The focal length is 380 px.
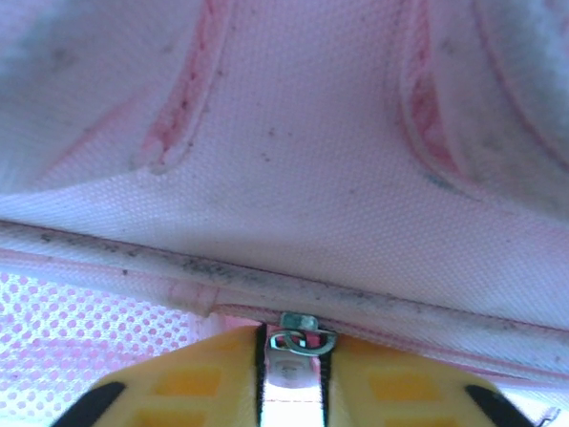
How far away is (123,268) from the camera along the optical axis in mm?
73

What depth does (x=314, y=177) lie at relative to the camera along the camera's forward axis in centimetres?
6.8

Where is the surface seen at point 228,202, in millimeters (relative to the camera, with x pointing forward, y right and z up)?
(66, -10, 2)

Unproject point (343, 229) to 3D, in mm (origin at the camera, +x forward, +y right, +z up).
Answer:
(72, 11, -3)

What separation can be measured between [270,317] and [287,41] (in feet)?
0.170

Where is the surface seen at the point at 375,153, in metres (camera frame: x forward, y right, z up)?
(0.066, 0.016, 0.011)

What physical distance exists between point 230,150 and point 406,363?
0.169 ft

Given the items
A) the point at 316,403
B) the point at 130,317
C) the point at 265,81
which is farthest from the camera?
the point at 316,403

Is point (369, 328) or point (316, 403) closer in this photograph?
point (369, 328)

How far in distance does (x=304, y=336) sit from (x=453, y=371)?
0.029 metres

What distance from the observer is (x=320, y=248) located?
0.074 m

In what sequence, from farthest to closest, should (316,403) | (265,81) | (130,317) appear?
(316,403)
(130,317)
(265,81)

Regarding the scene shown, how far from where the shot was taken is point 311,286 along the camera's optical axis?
0.074 metres

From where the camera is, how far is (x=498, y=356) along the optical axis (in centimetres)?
7.8

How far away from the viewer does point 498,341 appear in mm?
78

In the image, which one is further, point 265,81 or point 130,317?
point 130,317

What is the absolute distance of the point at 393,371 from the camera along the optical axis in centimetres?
7.0

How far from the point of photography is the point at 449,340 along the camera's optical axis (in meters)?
0.076

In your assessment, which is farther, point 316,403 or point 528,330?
point 316,403

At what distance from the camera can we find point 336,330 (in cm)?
8.0

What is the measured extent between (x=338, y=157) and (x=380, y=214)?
13 millimetres

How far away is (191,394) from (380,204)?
4.8cm

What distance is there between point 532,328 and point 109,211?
0.089 m
